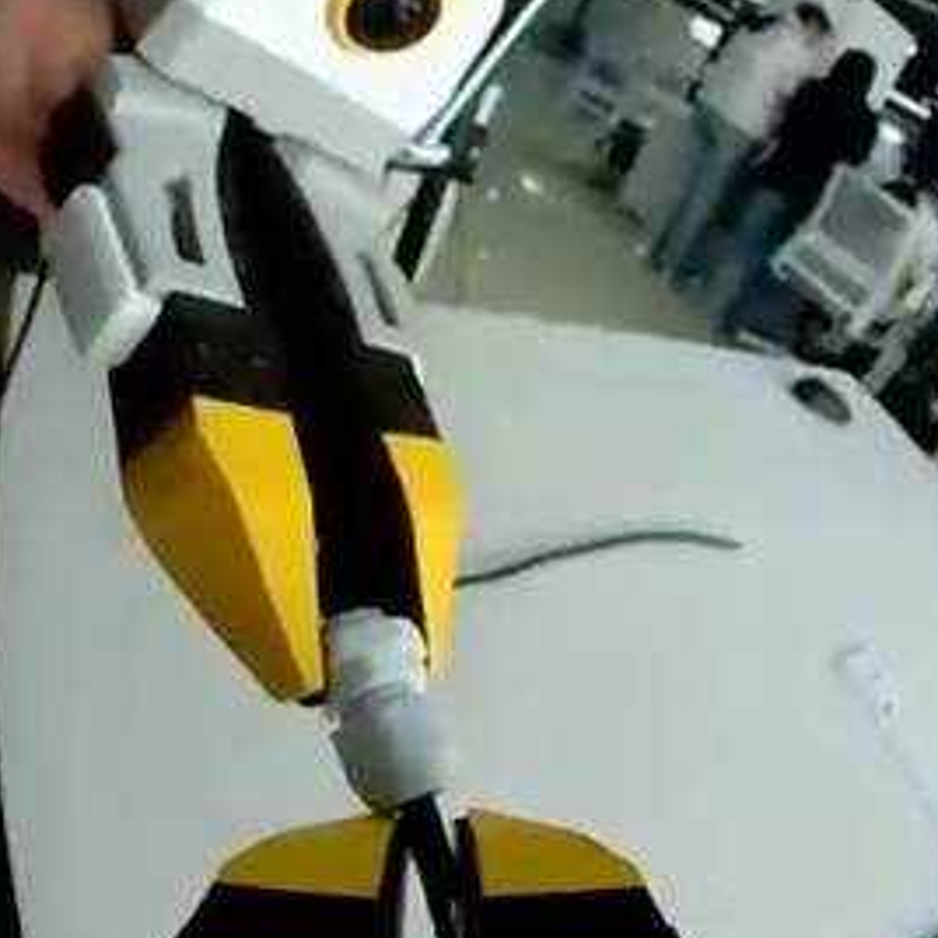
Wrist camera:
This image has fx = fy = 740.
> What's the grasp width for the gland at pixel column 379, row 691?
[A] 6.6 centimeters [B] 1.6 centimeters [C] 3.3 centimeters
B
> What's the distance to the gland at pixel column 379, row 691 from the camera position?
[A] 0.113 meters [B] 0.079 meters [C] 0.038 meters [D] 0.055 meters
A
